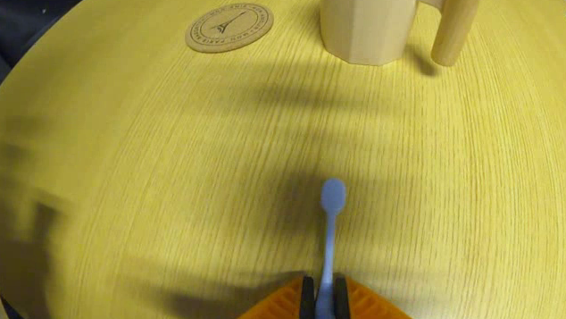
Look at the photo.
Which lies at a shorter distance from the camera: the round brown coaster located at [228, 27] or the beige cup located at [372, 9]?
beige cup

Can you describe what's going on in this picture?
An orange and black gripper at the bottom edge holds a slim pale blue utensil with a rounded end over a yellowish wood-grain table. Toward the top are a beige mug with a handle, only partly in view, and a round brown disc with a tower printed on it.

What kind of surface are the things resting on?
They are on a yellowish table with a wood-grain top.

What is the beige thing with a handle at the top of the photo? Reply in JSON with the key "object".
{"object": "mug"}

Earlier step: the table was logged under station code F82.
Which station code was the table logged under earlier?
The table was logged under station code F82.

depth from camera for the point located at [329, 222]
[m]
0.149

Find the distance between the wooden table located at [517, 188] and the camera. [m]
0.141

